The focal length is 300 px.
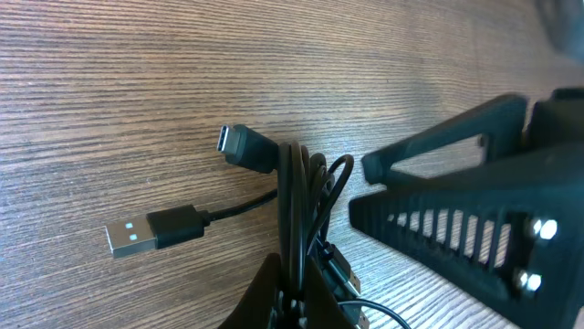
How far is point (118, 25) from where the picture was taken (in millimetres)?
146

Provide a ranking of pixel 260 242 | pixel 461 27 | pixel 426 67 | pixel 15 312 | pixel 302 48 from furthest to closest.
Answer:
pixel 461 27
pixel 426 67
pixel 302 48
pixel 260 242
pixel 15 312

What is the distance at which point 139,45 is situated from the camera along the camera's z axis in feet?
0.492

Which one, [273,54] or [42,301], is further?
[273,54]

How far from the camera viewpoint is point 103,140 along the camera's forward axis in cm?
13.9

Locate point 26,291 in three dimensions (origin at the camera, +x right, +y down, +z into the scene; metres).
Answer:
(-0.110, 0.052, 0.121)

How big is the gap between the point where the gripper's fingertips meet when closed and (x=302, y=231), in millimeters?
14

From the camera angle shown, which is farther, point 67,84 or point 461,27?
point 461,27

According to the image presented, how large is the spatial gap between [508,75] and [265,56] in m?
0.325

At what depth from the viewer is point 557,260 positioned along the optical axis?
91mm

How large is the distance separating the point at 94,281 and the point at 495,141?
0.639 feet

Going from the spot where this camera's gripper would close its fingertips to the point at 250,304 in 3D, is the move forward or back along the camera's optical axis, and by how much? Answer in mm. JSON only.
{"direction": "back", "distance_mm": 33}

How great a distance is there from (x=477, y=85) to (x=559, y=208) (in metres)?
0.278

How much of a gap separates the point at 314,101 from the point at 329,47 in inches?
1.77

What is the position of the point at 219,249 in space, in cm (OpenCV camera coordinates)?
(-4.0, 4.6, 16.2)

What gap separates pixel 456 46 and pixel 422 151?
0.214 meters

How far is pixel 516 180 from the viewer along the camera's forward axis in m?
0.085

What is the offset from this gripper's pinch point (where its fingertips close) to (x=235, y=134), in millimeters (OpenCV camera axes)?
(-19, -44, 9)

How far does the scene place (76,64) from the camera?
0.136 metres

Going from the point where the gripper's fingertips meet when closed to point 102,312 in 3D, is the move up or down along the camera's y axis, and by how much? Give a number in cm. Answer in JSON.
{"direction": "down", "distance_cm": 3.3}

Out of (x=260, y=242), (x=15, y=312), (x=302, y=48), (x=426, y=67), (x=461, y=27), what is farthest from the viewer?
(x=461, y=27)

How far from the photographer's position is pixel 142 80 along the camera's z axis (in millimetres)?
149

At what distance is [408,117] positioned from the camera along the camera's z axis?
251mm

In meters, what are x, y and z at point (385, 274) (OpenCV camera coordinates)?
(0.070, 0.082, 0.223)

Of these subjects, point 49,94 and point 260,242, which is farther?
point 260,242

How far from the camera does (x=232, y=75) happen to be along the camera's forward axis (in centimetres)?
17.4
